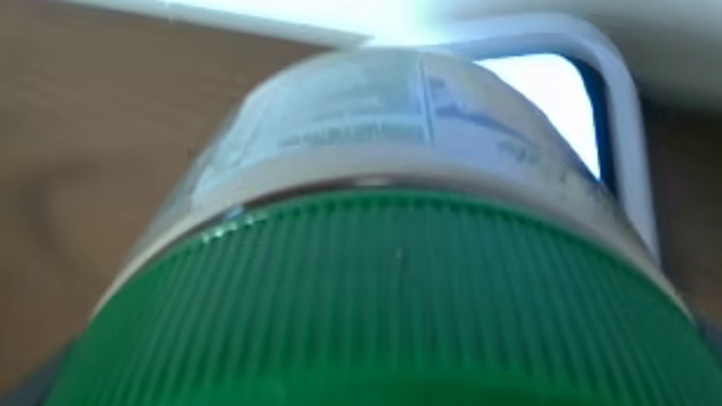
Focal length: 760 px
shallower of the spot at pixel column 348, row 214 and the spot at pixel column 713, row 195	spot at pixel column 348, row 214
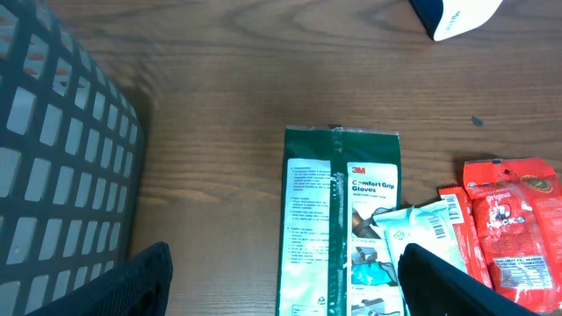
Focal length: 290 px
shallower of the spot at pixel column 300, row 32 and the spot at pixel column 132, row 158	spot at pixel column 132, row 158
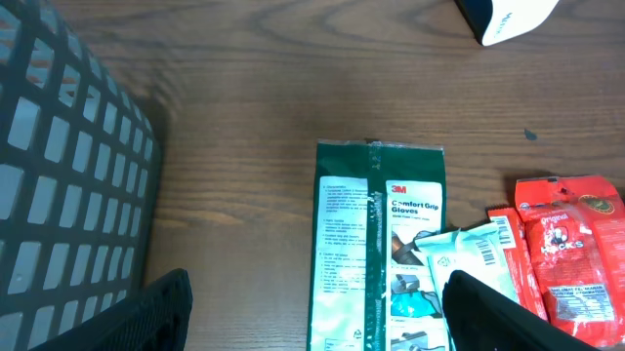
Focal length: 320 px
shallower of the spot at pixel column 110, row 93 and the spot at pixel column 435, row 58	spot at pixel column 110, row 93
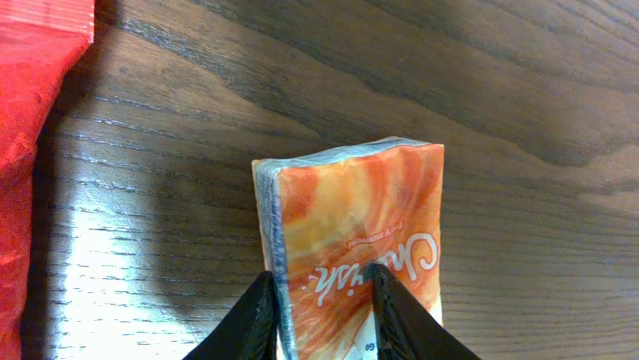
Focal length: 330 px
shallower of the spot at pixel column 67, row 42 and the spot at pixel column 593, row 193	spot at pixel column 67, row 42
